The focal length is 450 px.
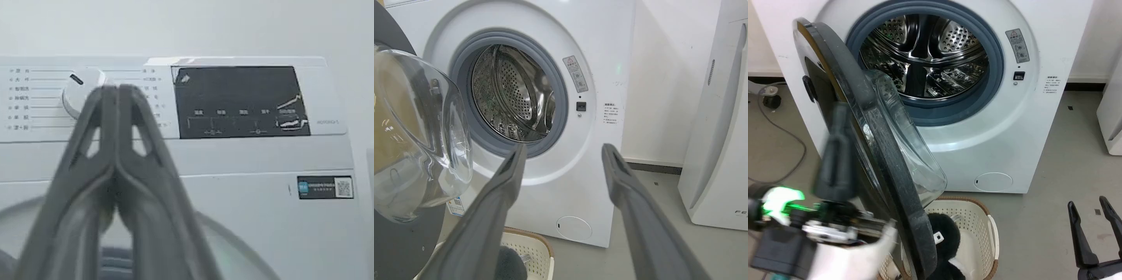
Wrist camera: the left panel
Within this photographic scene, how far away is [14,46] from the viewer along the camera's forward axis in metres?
0.849

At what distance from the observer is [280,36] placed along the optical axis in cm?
98.7

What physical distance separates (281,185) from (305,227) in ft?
0.162

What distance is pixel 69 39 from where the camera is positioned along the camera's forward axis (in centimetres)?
88.2

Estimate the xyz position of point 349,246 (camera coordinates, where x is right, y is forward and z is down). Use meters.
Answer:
(0.169, 0.518, 0.111)

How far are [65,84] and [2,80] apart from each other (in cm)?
7.1

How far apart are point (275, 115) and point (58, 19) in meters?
0.552

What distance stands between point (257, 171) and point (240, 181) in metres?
0.022

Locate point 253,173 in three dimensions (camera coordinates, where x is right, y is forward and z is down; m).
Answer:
(0.068, 0.502, 0.035)

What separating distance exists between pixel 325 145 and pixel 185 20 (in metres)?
0.513

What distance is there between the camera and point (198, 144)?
0.491 m

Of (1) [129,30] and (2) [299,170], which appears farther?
(1) [129,30]

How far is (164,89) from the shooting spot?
49.6cm

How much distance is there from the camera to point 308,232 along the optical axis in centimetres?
50.8

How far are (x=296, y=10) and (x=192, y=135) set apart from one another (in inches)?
24.65

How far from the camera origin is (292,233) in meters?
0.503

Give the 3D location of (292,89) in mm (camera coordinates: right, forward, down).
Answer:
(120, 535, -59)

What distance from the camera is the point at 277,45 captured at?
3.213 ft

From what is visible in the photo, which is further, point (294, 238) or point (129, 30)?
point (129, 30)

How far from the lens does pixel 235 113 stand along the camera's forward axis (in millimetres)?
512

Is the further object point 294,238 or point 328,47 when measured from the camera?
point 328,47
